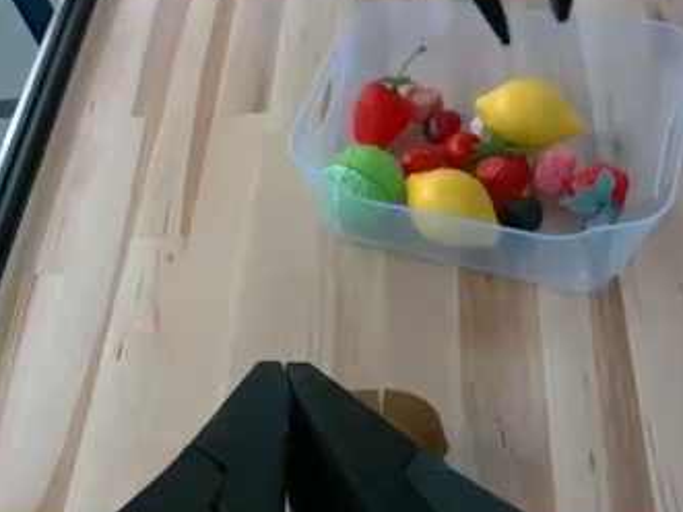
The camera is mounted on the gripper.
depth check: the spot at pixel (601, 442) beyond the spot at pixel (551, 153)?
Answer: no
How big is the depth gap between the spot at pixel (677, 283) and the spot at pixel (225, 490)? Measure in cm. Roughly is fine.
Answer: 34
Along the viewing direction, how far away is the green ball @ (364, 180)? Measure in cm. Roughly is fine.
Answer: 42
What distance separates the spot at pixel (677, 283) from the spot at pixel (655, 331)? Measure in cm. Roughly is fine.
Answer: 3
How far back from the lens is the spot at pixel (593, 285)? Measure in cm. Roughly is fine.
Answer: 40
